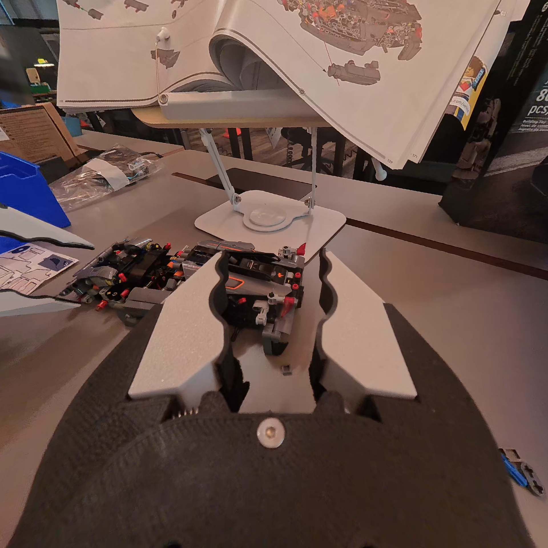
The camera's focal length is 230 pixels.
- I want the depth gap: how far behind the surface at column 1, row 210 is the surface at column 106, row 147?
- ~663 mm
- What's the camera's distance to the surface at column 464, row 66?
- ~211 mm
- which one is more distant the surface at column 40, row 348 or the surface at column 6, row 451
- the surface at column 40, row 348
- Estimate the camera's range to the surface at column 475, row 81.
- ~211 mm
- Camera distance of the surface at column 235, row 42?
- ~190 mm
